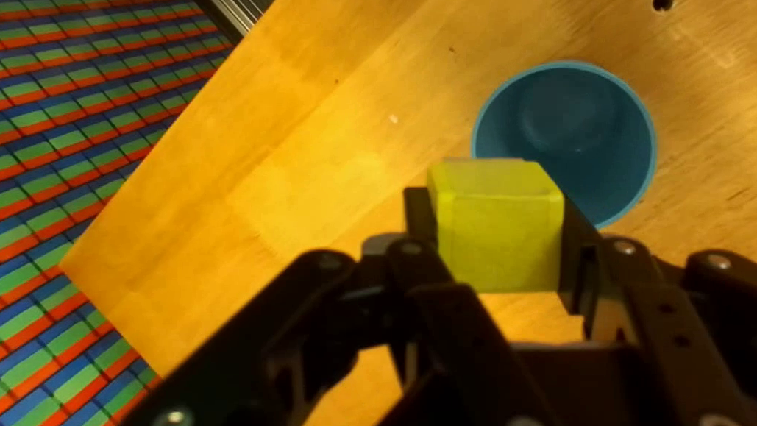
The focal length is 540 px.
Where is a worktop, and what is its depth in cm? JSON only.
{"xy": [304, 174], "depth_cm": 38.6}
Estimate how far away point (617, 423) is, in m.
0.079
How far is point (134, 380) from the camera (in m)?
0.567
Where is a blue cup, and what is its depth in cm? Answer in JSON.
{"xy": [605, 166], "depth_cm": 28.8}
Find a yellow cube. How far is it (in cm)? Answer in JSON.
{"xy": [499, 243], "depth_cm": 14.5}
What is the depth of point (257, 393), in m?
0.083
